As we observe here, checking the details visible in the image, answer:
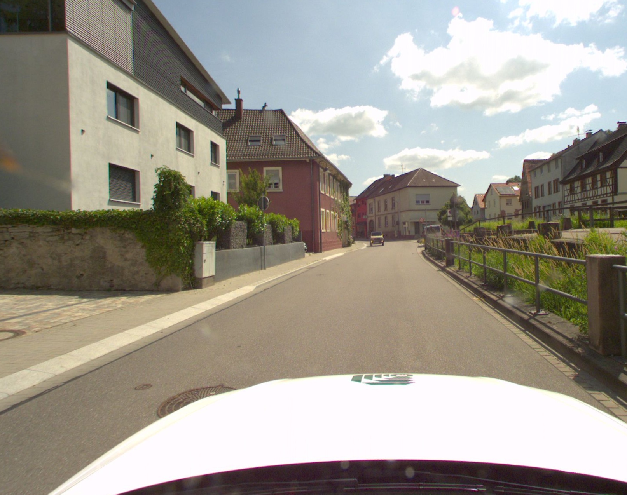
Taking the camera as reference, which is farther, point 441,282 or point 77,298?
point 441,282

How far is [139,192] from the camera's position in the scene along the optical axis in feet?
52.9

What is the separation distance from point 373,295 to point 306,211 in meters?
21.1

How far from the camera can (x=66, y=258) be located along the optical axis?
10.5m

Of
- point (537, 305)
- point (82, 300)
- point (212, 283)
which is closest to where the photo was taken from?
point (537, 305)

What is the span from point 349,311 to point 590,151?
44101mm

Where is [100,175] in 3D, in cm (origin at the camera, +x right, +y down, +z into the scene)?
(-694, -243, 1395)

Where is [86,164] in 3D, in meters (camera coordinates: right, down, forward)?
(-7.03, -2.65, 13.33)

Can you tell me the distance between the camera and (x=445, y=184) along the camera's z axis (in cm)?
6028

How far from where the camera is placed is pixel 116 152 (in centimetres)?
1479

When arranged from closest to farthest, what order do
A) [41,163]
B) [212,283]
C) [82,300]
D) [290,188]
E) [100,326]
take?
[100,326] < [82,300] < [212,283] < [41,163] < [290,188]

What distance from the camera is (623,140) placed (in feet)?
108

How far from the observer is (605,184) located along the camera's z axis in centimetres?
3295

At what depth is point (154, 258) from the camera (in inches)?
420

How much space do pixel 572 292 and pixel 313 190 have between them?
25.7 meters

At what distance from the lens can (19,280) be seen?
10.4 m

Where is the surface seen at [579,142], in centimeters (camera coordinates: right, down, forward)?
(3587, -1391, 4494)

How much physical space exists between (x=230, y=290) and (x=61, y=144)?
23.6ft

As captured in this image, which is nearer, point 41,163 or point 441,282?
point 441,282

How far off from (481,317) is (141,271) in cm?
852

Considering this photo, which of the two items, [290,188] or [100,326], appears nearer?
[100,326]

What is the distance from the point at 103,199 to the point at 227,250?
15.0 feet

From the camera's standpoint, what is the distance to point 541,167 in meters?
49.7
